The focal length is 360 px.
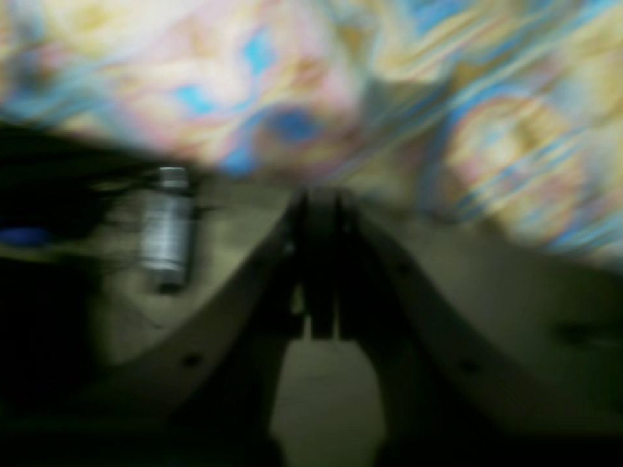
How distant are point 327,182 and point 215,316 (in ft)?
0.348

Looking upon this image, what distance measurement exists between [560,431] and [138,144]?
0.167 metres

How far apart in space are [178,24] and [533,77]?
6.10 inches

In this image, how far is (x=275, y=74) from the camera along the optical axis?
152mm

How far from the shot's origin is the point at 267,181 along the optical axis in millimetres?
164

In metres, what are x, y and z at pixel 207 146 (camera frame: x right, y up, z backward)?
(-0.045, 0.038, -0.158)

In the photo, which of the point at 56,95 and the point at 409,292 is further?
the point at 56,95

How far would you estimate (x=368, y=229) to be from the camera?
94 mm

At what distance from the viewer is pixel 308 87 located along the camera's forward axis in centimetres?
15.4

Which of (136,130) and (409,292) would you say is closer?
(409,292)

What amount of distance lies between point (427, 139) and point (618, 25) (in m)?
0.100

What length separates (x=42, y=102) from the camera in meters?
0.149

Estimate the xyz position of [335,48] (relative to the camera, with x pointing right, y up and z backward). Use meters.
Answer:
(0.010, 0.078, -0.150)

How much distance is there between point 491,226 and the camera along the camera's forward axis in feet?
0.567

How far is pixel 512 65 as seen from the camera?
15.5 cm

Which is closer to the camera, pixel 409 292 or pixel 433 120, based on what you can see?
pixel 409 292

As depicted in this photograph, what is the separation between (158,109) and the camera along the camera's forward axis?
0.153m

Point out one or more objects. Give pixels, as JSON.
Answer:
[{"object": "silver cylinder", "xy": [167, 223]}]
